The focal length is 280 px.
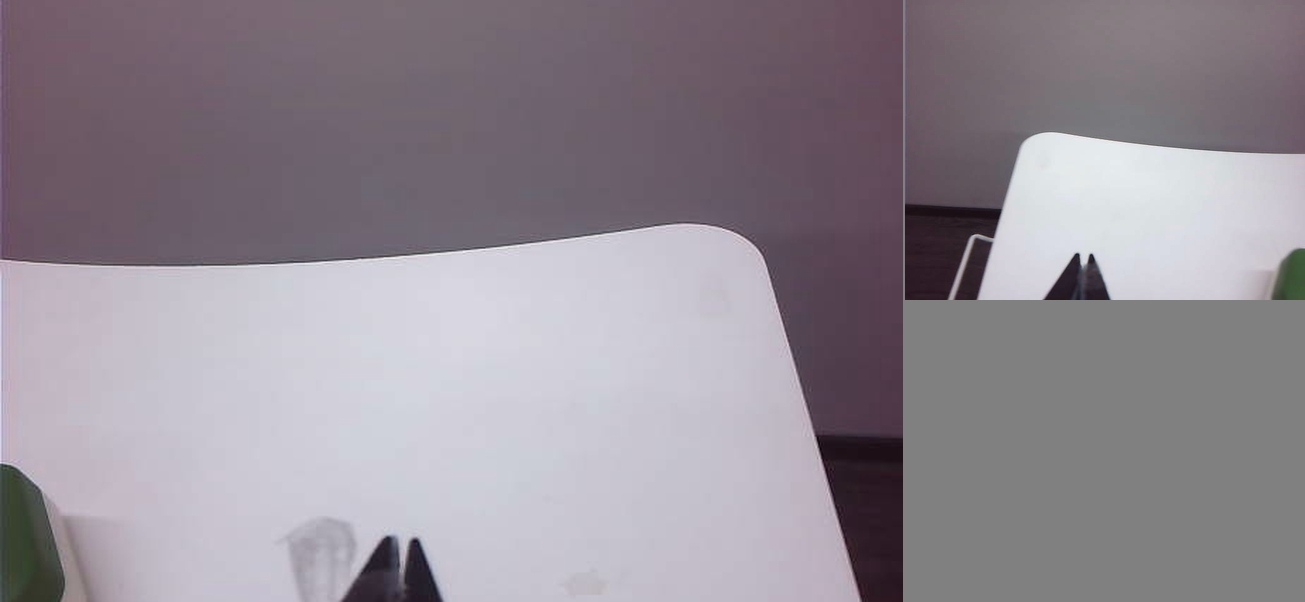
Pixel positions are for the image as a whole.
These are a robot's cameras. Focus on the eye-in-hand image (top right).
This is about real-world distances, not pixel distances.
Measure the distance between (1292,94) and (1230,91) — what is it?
0.569ft

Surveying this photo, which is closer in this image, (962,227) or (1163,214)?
(1163,214)

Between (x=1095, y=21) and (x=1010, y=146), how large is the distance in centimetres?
47.3

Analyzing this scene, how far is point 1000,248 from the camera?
0.308m

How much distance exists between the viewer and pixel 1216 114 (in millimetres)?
828

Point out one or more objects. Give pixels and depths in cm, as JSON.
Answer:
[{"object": "foam mahjong", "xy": [1291, 278], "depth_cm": 27.2}]

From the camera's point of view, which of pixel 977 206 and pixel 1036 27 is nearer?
pixel 1036 27

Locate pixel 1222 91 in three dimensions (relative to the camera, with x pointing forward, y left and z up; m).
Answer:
(0.778, -0.306, 0.162)

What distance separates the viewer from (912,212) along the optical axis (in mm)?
1125

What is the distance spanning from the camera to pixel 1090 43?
68.2cm

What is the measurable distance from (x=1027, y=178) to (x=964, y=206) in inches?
33.36

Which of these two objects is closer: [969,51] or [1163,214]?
[1163,214]

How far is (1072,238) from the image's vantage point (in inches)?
12.96

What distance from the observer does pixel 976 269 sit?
987mm

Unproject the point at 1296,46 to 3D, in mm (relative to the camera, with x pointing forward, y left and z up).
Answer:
(699, -457, 257)

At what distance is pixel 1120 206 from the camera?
14.82 inches

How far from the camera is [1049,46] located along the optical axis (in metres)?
0.684

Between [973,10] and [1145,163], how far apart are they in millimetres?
516
